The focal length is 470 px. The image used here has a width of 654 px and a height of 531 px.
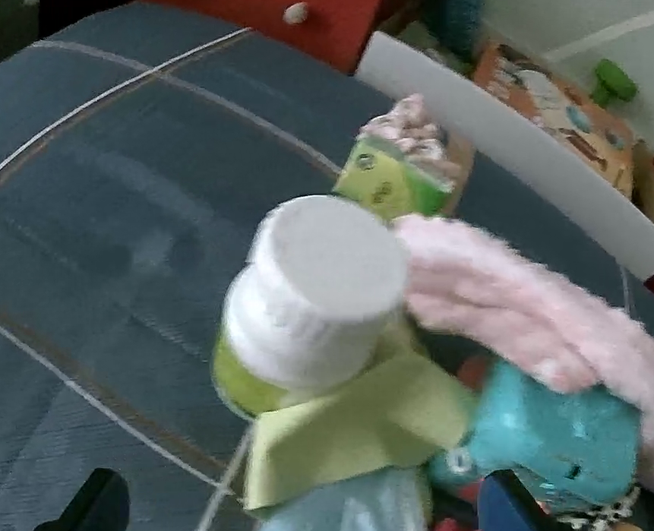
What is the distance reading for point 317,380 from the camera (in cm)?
15.8

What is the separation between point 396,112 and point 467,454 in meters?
0.27

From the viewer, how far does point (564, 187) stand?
1.439 feet

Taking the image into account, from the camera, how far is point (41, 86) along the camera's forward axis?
0.917ft

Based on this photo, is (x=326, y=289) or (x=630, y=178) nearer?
(x=326, y=289)

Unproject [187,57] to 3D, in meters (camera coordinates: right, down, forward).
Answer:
(-0.111, -0.177, 0.350)

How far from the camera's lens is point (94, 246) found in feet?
0.73

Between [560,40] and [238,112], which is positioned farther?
[560,40]

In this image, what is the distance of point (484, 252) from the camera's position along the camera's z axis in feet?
0.63

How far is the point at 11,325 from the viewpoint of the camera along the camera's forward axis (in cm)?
18.4

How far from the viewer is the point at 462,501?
0.21 metres

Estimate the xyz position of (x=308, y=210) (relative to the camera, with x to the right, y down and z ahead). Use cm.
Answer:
(-0.6, -1.8, 15.2)

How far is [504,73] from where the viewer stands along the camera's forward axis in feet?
1.66

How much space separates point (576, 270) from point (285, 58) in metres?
0.32

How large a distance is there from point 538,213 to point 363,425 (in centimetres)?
30.3

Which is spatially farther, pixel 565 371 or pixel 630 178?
pixel 630 178

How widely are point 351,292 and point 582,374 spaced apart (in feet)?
0.33

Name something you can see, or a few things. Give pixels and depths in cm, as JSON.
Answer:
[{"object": "green pack", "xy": [387, 182], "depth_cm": 28.3}, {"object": "green cloth", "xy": [349, 433], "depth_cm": 17.4}, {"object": "teal pouch", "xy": [561, 433], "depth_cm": 15.4}, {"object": "white-capped bottle", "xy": [311, 296], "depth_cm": 13.2}]
